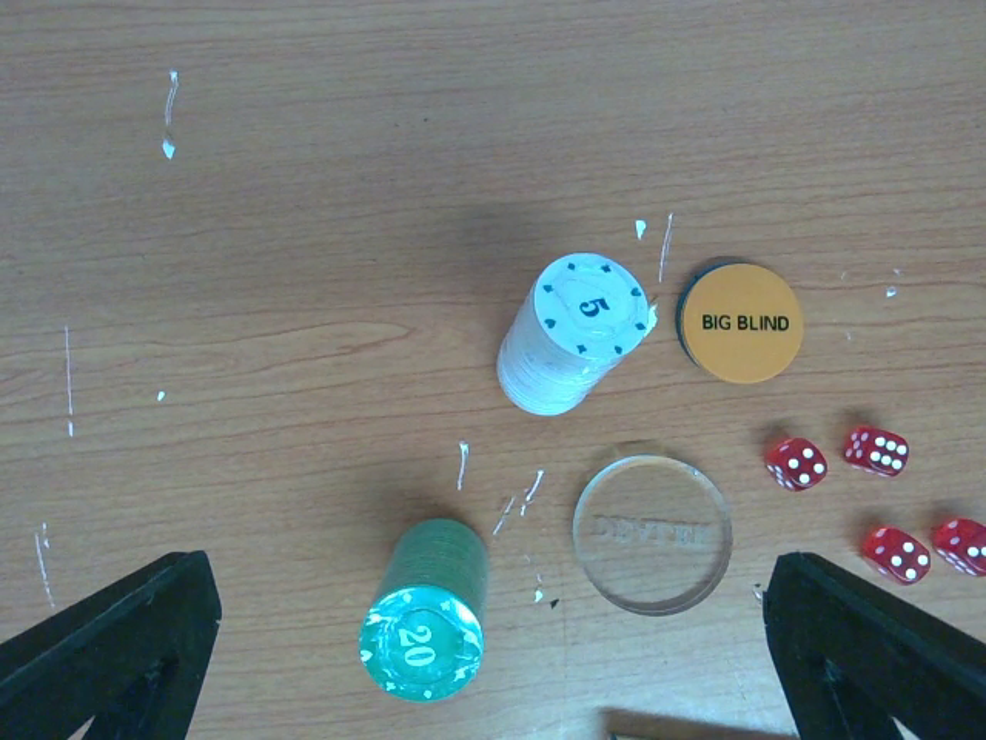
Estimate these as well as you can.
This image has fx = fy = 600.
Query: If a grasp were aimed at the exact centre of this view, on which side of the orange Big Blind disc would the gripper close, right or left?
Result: left
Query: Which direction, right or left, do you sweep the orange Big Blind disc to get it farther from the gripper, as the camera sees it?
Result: right
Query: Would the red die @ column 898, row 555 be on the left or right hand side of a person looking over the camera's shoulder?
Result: right
